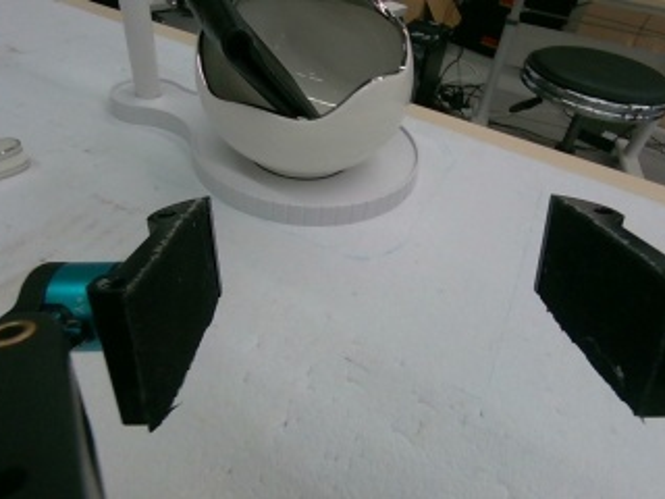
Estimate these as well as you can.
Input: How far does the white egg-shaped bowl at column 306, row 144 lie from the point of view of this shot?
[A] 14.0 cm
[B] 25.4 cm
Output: B
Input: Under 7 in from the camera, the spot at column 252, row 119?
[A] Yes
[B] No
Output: B
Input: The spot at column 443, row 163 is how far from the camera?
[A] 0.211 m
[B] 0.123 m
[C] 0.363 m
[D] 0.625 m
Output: C
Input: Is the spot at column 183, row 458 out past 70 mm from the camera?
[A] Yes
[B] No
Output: A
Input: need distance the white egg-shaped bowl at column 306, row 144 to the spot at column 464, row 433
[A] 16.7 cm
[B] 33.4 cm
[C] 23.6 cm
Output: A
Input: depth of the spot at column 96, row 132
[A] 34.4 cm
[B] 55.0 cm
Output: A
